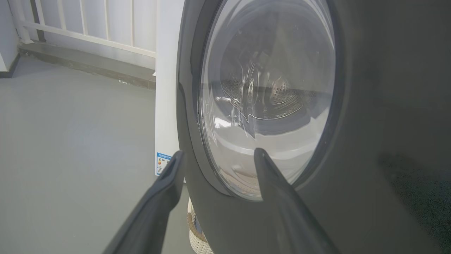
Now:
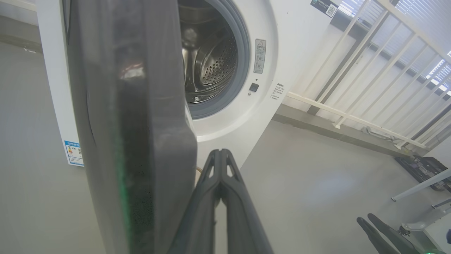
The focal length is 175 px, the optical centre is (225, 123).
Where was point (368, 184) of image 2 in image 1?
out of view
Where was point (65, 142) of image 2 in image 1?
[157, 154]
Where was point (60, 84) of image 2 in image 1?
[164, 99]
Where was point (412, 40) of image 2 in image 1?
out of view
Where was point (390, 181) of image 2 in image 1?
out of view
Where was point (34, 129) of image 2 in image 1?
[125, 141]
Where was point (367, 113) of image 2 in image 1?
out of view
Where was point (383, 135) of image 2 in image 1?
out of view
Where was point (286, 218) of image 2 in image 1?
out of view
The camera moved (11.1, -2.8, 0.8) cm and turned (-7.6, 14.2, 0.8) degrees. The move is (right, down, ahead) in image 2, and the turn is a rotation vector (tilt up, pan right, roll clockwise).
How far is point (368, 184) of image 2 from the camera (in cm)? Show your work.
Match in image 1: out of view, so can't triangulate
Estimated depth ≈ 115.3 cm
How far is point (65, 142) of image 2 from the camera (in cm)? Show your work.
Match in image 1: (157, 154)
Lens distortion: too large to triangulate
Estimated depth ≈ 48.9 cm
